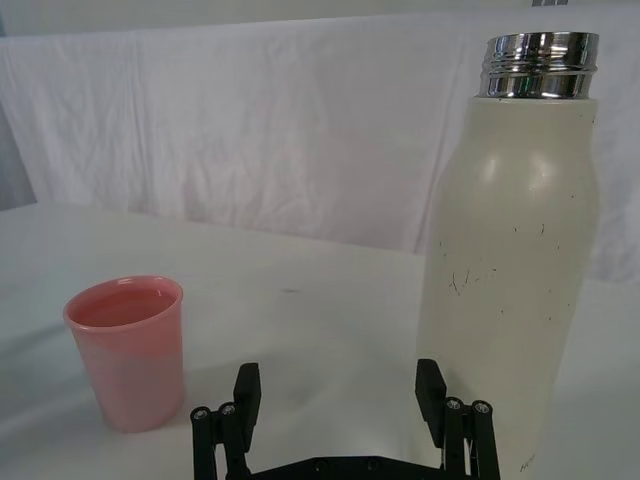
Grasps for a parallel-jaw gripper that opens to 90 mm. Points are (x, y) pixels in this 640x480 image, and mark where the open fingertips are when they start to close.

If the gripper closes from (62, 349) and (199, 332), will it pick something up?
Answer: Yes

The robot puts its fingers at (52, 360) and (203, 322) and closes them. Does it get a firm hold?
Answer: Yes

